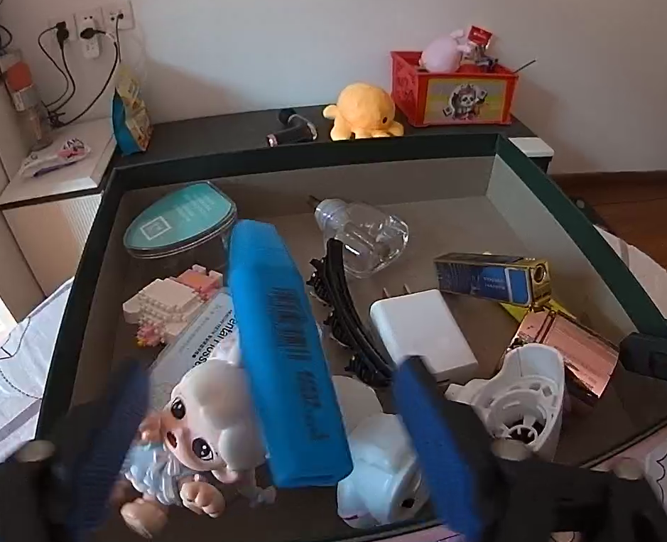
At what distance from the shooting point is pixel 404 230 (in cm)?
27.6

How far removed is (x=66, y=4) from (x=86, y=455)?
130.0 cm

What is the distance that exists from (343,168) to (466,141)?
0.095 meters

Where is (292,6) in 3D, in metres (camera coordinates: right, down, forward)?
(-0.092, -0.730, 1.048)

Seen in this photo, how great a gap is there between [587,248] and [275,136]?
89.8 cm

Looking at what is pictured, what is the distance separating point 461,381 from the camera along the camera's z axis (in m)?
0.197

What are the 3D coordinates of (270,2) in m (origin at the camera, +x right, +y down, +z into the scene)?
(-0.151, -0.734, 1.029)

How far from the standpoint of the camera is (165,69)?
3.571ft

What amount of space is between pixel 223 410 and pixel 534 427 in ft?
0.392

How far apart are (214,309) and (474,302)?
5.91 inches

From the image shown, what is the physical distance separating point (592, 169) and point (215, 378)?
2017 mm

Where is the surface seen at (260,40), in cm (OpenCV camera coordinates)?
(-19.0, -64.9, 109.7)

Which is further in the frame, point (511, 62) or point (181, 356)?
point (511, 62)

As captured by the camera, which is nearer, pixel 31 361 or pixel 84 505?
pixel 84 505

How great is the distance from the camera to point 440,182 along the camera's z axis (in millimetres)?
319

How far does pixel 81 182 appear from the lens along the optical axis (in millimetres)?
874

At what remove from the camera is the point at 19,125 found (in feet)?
3.070

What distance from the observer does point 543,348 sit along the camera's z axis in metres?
0.165

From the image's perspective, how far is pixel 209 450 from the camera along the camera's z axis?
124 mm

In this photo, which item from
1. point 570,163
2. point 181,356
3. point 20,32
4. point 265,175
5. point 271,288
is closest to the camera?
point 271,288

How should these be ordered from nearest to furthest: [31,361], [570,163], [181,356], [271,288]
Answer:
[271,288]
[181,356]
[31,361]
[570,163]

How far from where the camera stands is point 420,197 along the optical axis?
0.323 metres

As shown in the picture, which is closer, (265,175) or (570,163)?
(265,175)
